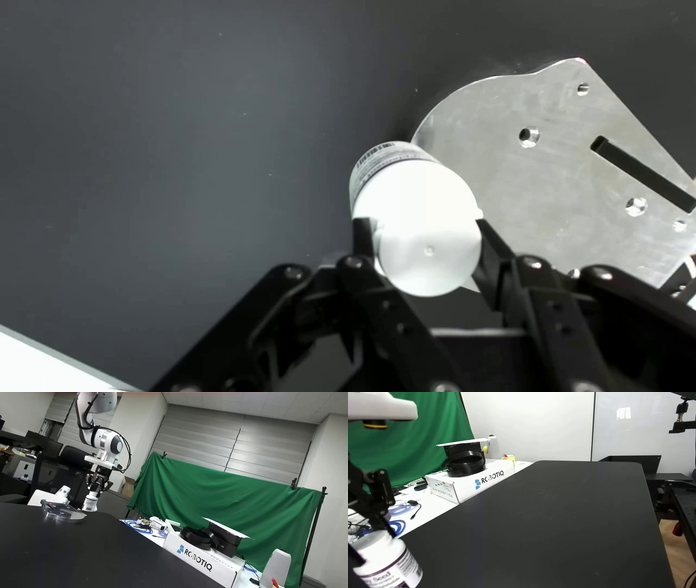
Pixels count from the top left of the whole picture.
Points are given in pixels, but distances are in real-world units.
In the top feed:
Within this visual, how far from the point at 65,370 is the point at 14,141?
220mm

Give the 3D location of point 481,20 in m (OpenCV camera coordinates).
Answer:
(0.094, -0.127, 0.285)

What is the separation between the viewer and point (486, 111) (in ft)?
0.93

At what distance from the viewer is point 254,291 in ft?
0.36

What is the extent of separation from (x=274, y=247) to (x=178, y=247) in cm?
8.2

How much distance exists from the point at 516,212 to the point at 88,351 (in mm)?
400

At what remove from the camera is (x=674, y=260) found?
0.31 metres

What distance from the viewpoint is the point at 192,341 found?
0.37 m

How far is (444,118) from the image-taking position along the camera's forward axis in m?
0.29

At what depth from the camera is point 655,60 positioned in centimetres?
29.1

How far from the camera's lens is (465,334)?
3.85 inches

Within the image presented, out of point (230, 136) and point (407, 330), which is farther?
point (230, 136)

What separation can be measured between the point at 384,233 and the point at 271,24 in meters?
0.20

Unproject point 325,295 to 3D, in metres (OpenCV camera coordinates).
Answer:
(-0.007, 0.029, 0.117)

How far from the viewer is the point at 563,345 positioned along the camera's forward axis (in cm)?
8.3

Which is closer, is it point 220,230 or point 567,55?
point 567,55
